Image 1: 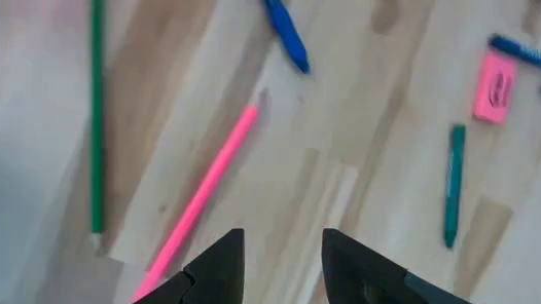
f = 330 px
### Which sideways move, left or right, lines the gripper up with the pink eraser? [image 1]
Right.

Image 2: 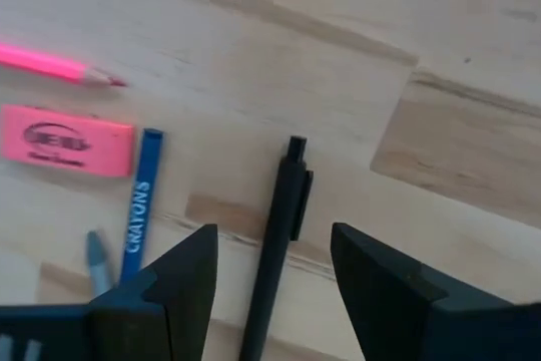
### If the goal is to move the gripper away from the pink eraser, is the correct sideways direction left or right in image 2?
Right.

